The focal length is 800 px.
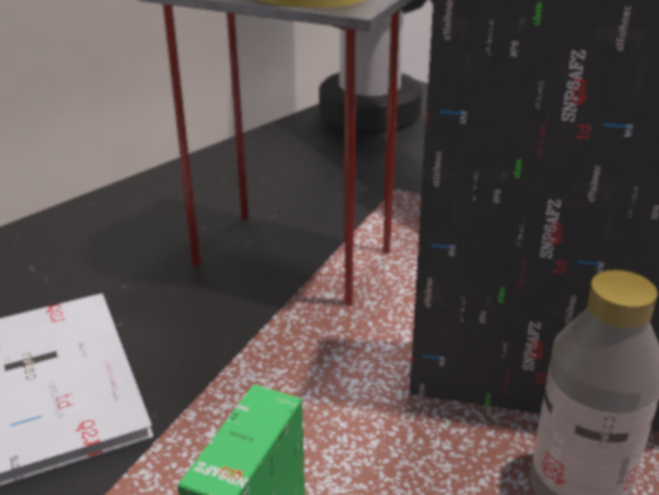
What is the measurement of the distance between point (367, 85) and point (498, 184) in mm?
468

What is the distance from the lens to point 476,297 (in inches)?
18.52

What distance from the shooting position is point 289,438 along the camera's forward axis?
39.9 centimetres

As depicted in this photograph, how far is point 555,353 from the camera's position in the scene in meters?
0.408

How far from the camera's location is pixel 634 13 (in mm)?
368

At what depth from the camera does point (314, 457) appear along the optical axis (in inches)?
18.80

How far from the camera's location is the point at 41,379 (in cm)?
52.4

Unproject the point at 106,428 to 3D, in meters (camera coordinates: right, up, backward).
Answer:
(-0.135, -0.110, -0.486)

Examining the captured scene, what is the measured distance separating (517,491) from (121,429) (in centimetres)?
23.7

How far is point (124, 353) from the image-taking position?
0.546m

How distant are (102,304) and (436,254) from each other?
0.269 m

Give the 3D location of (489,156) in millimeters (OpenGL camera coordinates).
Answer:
(85, 48, -422)

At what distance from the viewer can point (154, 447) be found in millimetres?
485

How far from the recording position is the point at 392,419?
0.504 m

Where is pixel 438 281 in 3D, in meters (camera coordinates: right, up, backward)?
(0.064, -0.020, -0.471)
